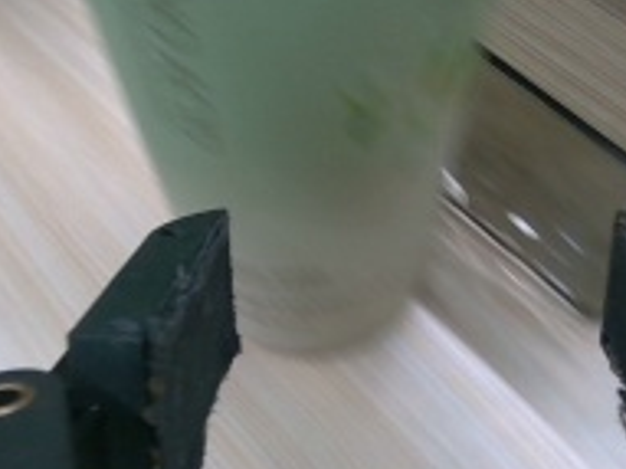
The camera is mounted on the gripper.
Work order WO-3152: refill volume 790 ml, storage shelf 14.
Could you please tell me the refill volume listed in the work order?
The refill volume listed is 790 ml.

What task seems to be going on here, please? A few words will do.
Reaching to grasp a container

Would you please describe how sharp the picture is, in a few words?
Quite blurry overall

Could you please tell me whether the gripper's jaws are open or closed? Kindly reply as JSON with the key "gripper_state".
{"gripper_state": "open"}

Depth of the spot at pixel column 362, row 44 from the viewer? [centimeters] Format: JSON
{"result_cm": 12.3}

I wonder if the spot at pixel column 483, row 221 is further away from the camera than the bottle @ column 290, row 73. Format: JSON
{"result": true}

